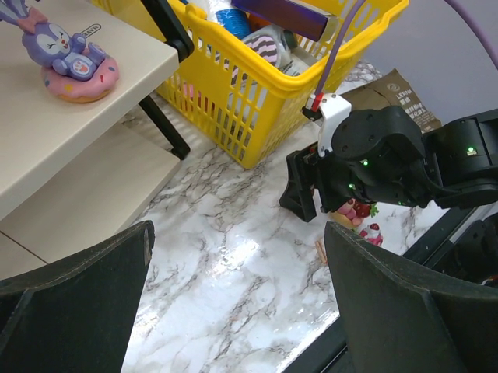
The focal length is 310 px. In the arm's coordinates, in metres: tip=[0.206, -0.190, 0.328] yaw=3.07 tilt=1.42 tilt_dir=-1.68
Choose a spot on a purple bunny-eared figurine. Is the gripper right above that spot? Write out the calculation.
Purple bunny-eared figurine: at (54, 50)
Going straight down, the gripper lands at: (203, 320)
Gap right in the image ≈ -0.145 m
Gap up in the image ≈ 0.159 m
Image right, in the arm's axes = (cos(yaw), sin(yaw)) = (cos(3.07), sin(3.07)) = (-0.997, 0.072)
Image up, in the arm's axes = (-sin(yaw), cos(yaw)) = (-0.072, -0.997)
Move = gap right × image right + gap up × image up = -0.145 × (-0.997, 0.072) + 0.159 × (-0.072, -0.997) = (0.133, -0.169) m
Goal = tip + move = (0.206, -0.190) + (0.133, -0.169) = (0.339, -0.359) m
Distance to move = √(0.133² + (-0.169)²) = 0.215 m
Lined up (within 0.02 m)? 0.215 ≥ 0.02, so no
